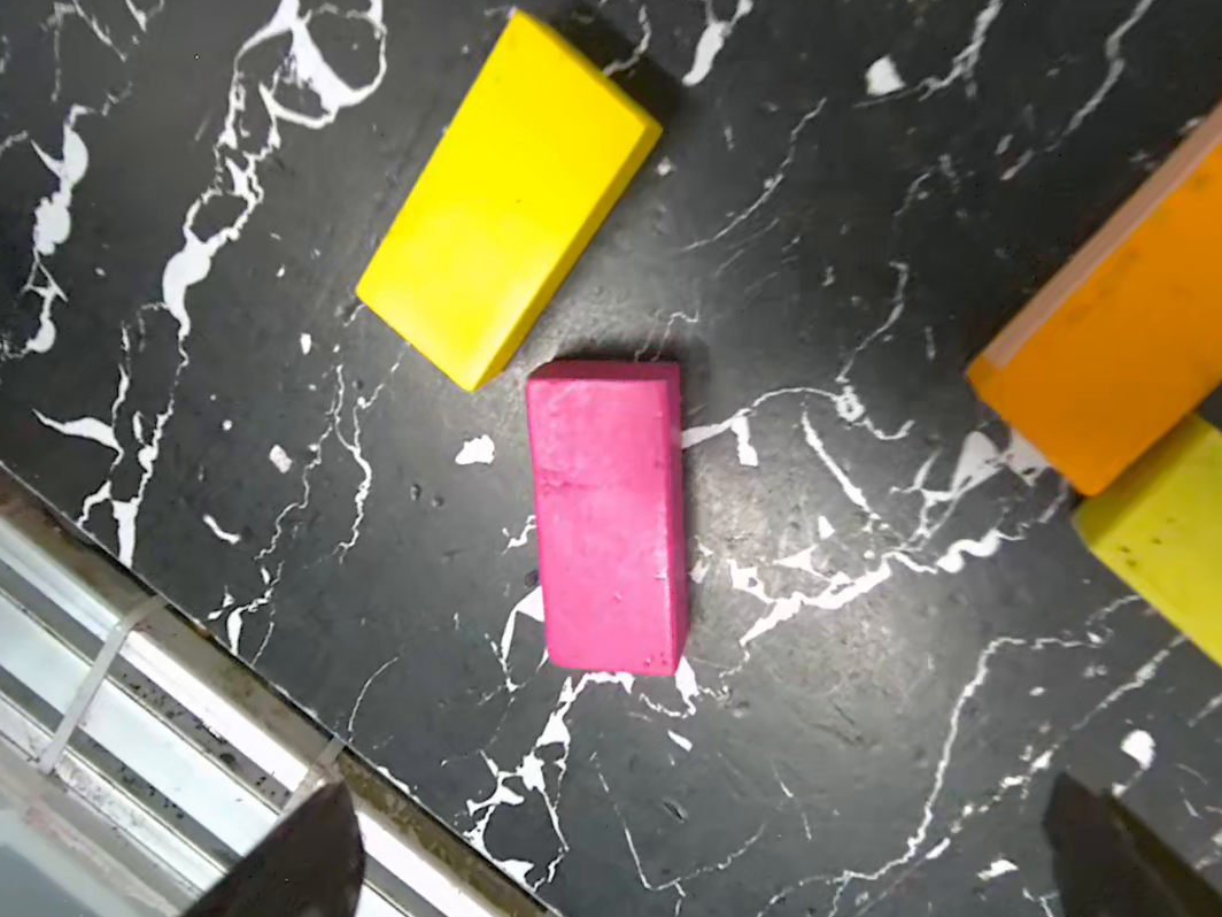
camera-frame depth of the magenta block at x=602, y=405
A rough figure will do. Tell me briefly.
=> Estimated at 15 centimetres.
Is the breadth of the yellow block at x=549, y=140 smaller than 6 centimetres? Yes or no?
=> Yes
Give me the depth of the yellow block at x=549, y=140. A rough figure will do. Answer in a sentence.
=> It's roughly 14 centimetres from the lens.
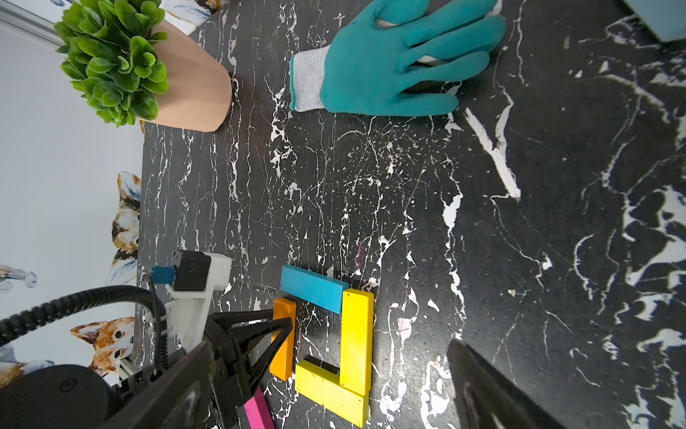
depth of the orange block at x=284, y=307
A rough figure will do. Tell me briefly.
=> Estimated at 30 centimetres.
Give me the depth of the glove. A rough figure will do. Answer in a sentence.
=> It's roughly 25 centimetres from the lens.
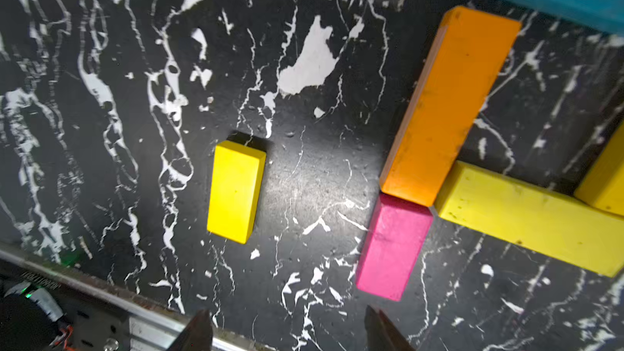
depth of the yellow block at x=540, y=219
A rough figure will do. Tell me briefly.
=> Estimated at 13 centimetres.
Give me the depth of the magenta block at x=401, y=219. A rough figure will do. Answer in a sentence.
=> It's roughly 15 centimetres from the lens.
